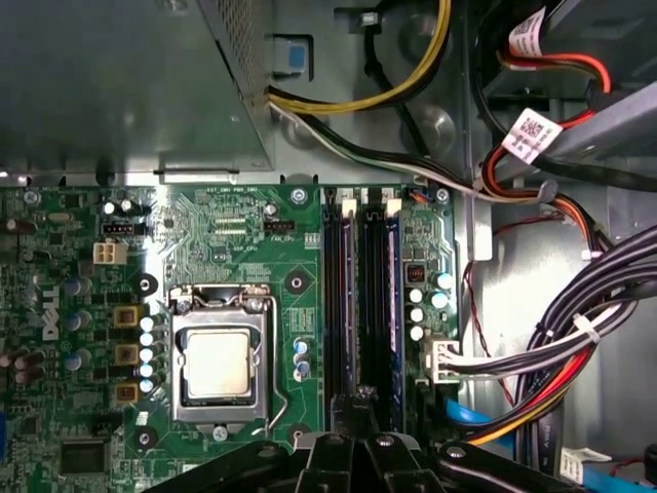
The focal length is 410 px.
(1) how far away is the surface at (369, 320) from the camera in this shot
Use cm. No need to be exact.
Solution: 20 centimetres
(2) Depth check: which is nearer the camera, the surface at (469, 449) or the green motherboard at (227, 231)?
Solution: the surface at (469, 449)
(3) The white connector at (440, 359) — depth? Use cm. No need to be exact.
Solution: 18 centimetres
(4) Range to the surface at (131, 286)? Use cm. No need to be exact.
Solution: 20 centimetres
